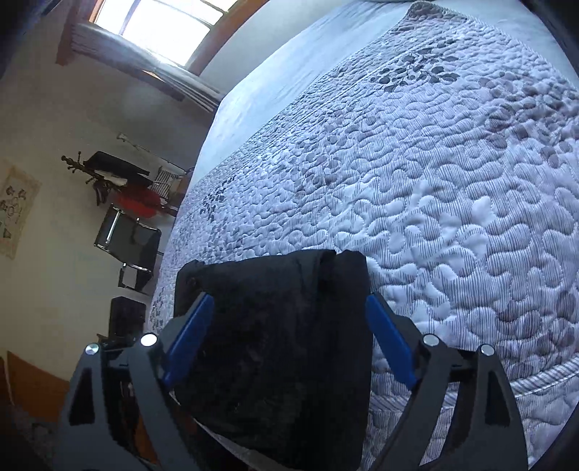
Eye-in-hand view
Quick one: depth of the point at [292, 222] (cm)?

It's 32.1 centimetres away.

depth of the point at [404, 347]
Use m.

Around 0.072 metres.

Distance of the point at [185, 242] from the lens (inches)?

Maybe 27.4 inches.

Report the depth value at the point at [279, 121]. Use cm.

It's roughly 54.3 centimetres from the lens.

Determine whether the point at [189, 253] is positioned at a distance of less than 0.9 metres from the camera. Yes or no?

Yes.

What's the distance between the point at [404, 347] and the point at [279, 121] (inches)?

I'd say 23.5 inches.

